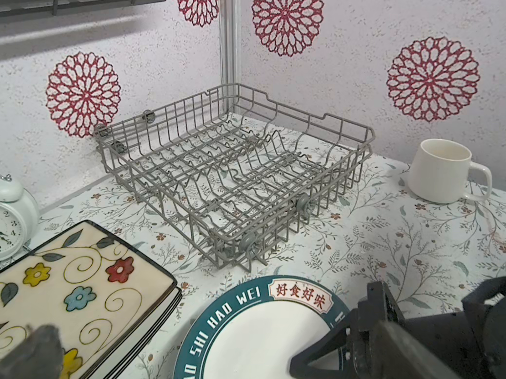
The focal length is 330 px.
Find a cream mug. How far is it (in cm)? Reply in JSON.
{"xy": [440, 169], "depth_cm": 59.6}
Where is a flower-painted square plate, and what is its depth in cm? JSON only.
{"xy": [54, 306], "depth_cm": 40.6}
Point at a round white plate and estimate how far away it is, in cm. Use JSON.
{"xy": [252, 362], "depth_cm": 32.9}
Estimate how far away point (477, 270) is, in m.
0.484
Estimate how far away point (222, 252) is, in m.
0.535
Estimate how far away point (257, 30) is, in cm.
93.4
